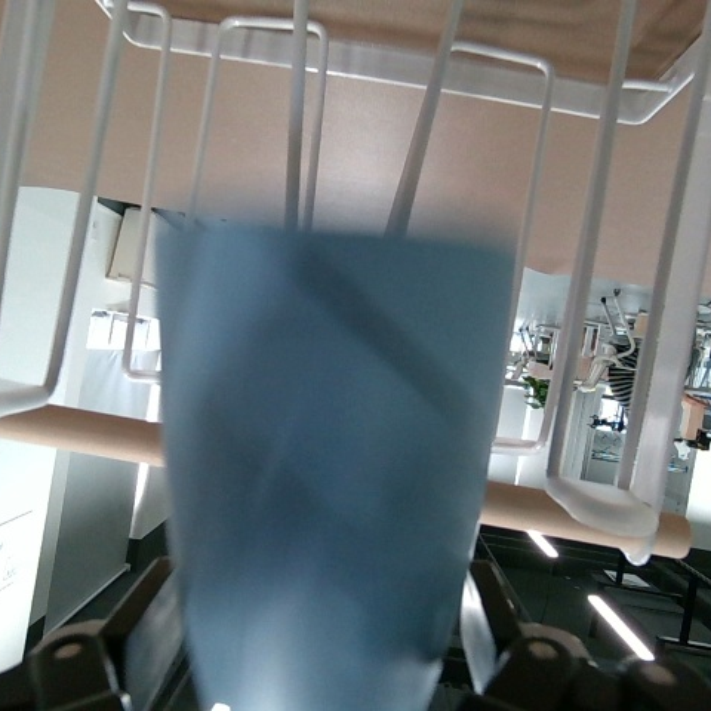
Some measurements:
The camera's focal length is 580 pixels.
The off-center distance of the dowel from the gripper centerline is 8.2 cm to the left.
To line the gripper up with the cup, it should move 0.5 cm to the right and 5.2 cm up.
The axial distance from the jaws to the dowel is 1.4 cm.
